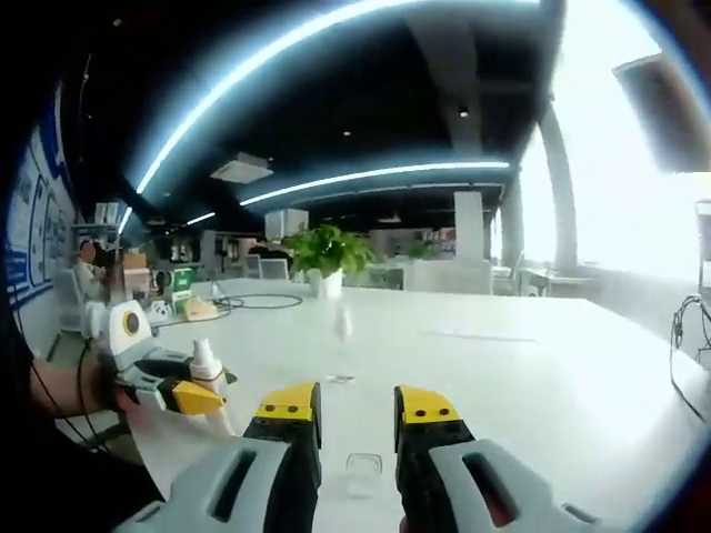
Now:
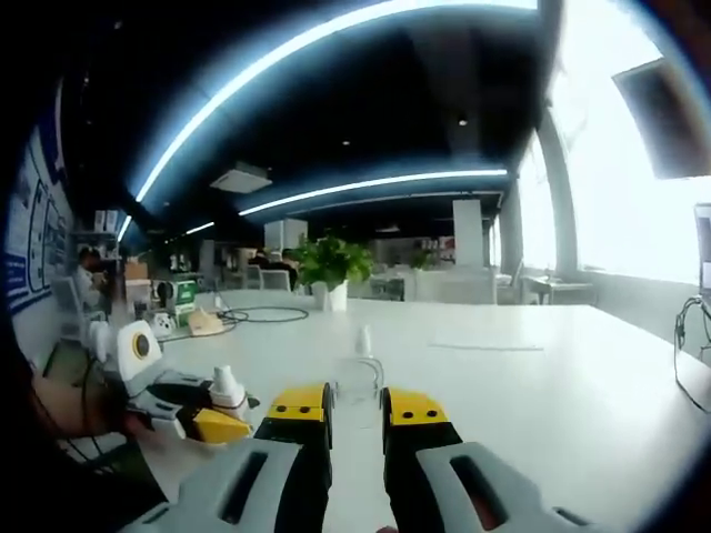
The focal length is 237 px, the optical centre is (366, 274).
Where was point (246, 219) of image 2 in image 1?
[247, 209]
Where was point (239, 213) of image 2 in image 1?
[240, 203]
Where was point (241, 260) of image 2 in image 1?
[242, 250]
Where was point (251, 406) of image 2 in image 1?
[228, 382]
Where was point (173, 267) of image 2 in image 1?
[174, 257]
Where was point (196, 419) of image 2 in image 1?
[175, 389]
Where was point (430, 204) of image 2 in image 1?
[431, 195]
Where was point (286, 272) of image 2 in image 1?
[284, 261]
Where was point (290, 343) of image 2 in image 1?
[282, 328]
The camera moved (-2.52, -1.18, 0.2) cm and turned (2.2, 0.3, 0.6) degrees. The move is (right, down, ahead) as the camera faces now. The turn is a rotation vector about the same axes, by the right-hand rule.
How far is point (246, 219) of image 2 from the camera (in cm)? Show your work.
In image 1: (247, 209)
Lens distortion: too large to triangulate
Depth ~ 513.9 cm
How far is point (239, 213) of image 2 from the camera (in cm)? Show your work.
In image 1: (240, 203)
Lens distortion: too large to triangulate
Depth ~ 492.4 cm
